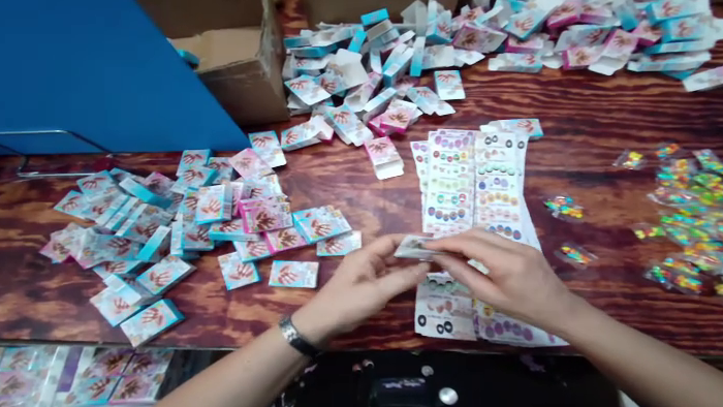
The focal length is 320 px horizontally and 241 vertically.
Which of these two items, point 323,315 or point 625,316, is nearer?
point 323,315

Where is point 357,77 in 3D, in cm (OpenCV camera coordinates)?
(-0.6, -25.6, 48.8)

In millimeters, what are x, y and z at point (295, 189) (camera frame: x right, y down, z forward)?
(-99, -28, 486)

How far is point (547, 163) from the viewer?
49.2cm

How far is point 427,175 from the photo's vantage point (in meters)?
0.48

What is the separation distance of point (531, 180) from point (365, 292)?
14.17 inches

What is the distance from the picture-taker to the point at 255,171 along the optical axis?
46.4 cm

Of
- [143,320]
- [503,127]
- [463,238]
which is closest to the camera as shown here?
[463,238]

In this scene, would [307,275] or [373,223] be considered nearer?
[307,275]

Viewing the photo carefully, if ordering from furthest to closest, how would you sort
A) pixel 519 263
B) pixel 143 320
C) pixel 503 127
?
1. pixel 503 127
2. pixel 143 320
3. pixel 519 263

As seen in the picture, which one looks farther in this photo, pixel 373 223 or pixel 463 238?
pixel 373 223

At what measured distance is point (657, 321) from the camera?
16.09 inches

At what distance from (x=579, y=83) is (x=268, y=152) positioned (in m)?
0.55

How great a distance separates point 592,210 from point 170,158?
0.65 m

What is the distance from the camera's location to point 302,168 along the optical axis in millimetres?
497

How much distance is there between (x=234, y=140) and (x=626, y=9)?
0.68 metres

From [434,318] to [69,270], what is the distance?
49.9 cm

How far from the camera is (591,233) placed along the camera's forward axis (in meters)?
0.44

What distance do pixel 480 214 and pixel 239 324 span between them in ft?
1.20

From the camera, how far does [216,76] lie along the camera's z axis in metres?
0.43

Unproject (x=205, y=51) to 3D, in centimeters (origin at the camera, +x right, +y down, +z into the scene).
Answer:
(-30.3, -39.2, 61.5)

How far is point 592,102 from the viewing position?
53.6 centimetres

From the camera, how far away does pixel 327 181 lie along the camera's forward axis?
19.19 inches
